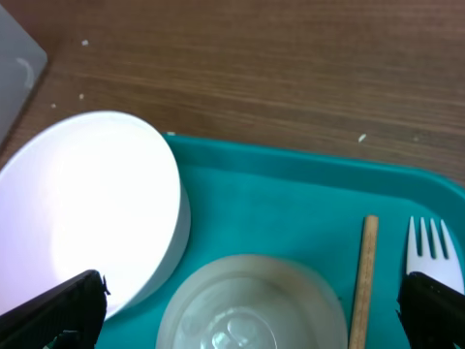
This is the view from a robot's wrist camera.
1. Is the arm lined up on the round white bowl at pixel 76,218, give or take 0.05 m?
No.
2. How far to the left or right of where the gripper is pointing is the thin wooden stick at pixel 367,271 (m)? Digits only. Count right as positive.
0.063
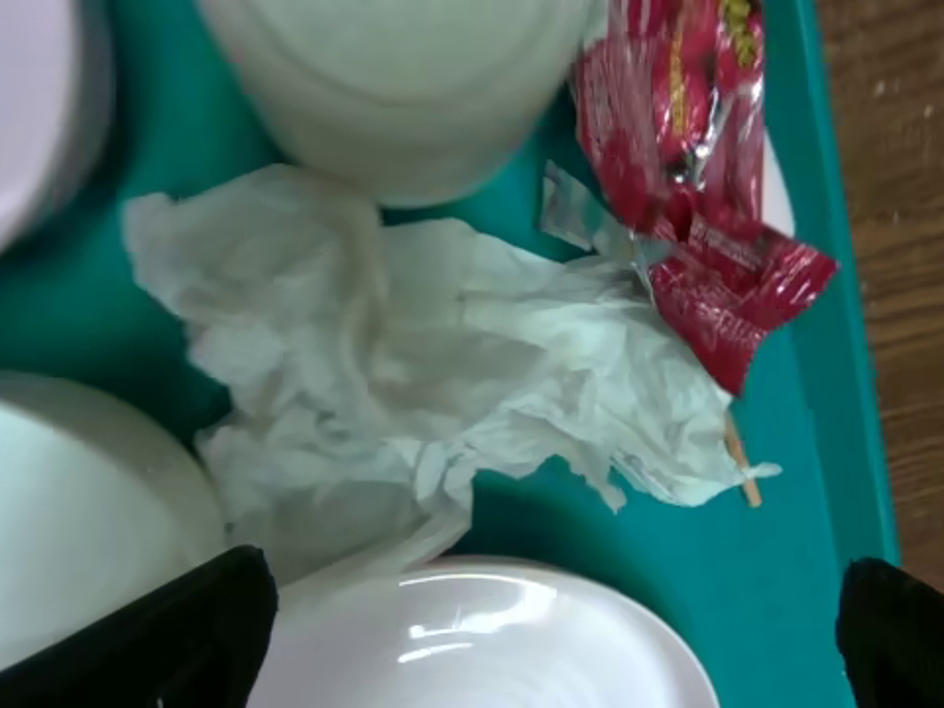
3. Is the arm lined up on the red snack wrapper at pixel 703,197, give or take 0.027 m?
No.
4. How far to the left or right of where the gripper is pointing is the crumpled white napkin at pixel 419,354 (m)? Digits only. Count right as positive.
-0.028
